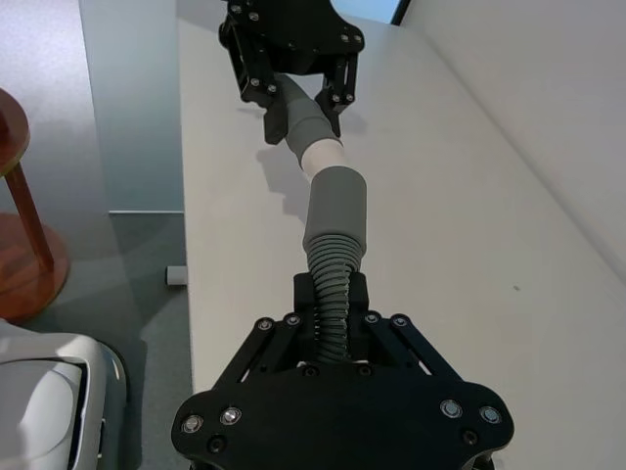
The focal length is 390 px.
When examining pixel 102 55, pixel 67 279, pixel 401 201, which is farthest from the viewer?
pixel 67 279

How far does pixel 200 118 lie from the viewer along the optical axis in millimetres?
464

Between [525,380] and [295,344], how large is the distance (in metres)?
0.279

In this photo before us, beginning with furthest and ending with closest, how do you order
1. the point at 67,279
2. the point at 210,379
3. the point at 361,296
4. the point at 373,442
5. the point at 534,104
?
the point at 67,279 > the point at 534,104 > the point at 210,379 > the point at 361,296 > the point at 373,442

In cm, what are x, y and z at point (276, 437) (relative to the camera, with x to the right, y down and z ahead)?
(-1.0, 5.4, 10.2)

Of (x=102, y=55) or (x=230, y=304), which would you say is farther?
(x=102, y=55)

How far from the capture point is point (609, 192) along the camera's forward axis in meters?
0.474

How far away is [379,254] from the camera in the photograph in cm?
39.4

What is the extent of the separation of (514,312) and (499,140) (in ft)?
0.945

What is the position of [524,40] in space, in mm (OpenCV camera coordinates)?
(320, -296, 579)

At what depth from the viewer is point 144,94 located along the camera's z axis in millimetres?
884

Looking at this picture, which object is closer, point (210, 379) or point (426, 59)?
point (210, 379)

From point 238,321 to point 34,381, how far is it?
527mm

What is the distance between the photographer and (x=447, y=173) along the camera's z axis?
0.484 m

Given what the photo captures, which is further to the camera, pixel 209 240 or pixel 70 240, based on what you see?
pixel 70 240

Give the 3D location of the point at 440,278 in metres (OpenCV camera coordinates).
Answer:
(0.126, 0.044, 0.383)

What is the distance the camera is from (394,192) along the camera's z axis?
1.479ft

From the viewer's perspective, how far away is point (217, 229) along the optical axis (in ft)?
1.205

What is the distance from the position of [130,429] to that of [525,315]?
83.8 cm

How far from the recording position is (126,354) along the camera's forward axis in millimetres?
925

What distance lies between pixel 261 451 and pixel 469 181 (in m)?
0.451

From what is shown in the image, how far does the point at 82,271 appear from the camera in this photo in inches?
40.77

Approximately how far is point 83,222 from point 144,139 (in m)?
0.350
